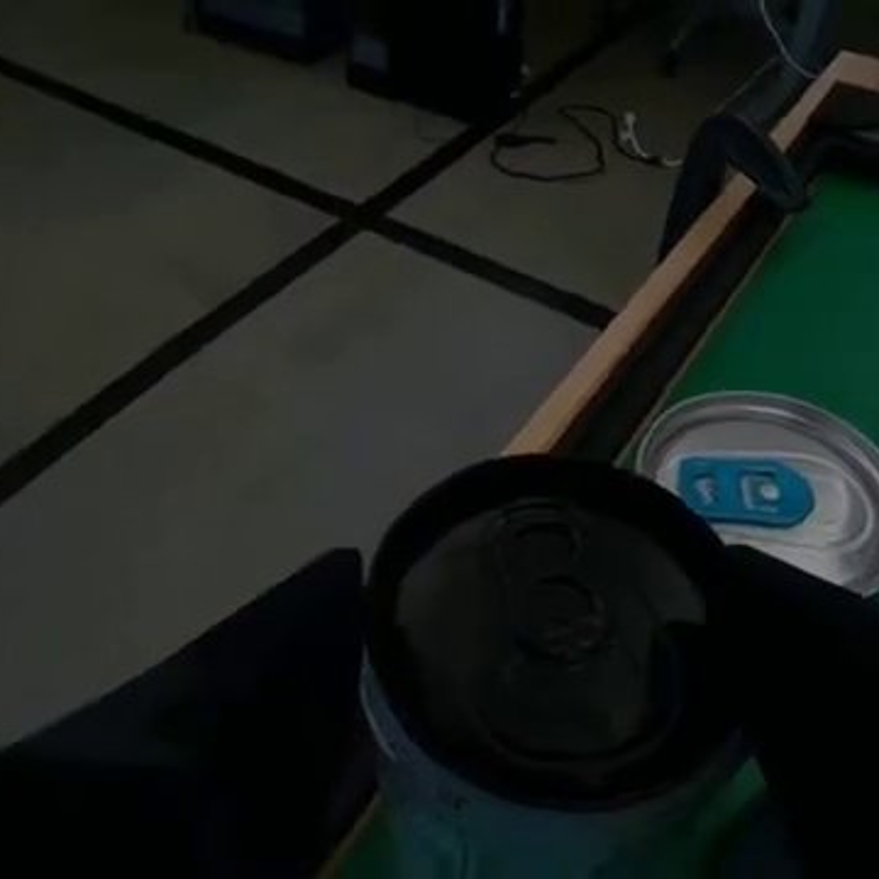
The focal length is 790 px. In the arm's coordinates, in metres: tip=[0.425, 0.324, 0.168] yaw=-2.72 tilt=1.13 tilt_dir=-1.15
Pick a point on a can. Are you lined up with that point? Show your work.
Can: at (770, 465)
Where the gripper would land if lowered straight down: (530, 584)
Offset right in the picture ≈ 0.051 m
Offset up in the picture ≈ 0.043 m
Picture right, in the arm's axes = (cos(yaw), sin(yaw)) = (cos(-2.72), sin(-2.72)) = (-0.912, -0.409)
Picture up, in the arm's axes = (-sin(yaw), cos(yaw)) = (0.409, -0.912)
Move = offset right × picture right + offset up × picture up = 0.051 × (-0.912, -0.409) + 0.043 × (0.409, -0.912) = (-0.029, -0.060) m
Goal = tip + move = (0.425, 0.324) + (-0.029, -0.060) = (0.396, 0.264) m
Length of the move = √((-0.029)² + (-0.060)²) = 0.067 m
Lined up (within 0.02 m)? 0.067 ≥ 0.02, so no
